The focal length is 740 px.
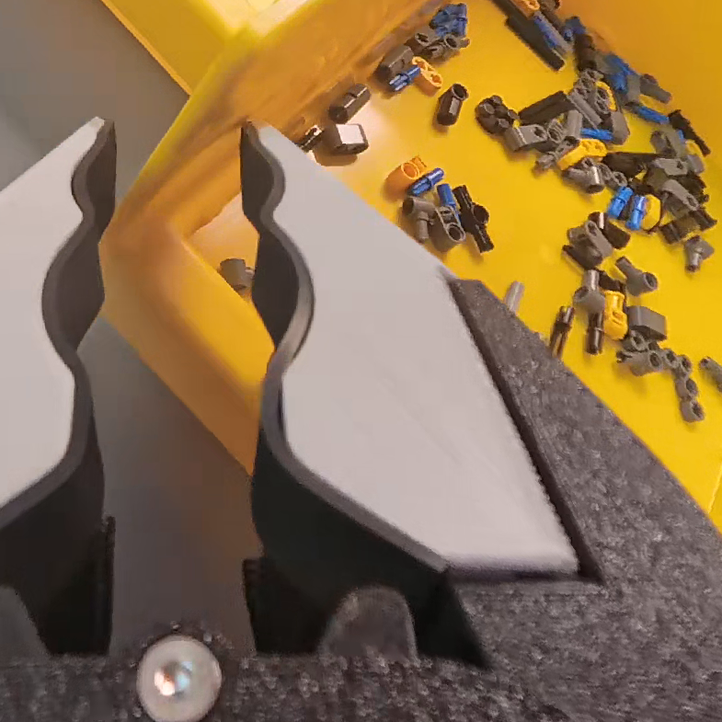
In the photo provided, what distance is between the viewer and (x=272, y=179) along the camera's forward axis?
0.12 metres

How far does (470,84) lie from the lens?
29.2cm

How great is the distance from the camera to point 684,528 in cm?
7.9

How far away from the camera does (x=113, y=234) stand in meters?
0.14

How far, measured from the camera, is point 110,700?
0.05 metres

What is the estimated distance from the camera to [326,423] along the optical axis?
0.261 feet

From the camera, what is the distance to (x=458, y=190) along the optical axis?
262 mm

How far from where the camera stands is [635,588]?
0.07m

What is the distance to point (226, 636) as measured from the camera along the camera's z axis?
19.0 centimetres
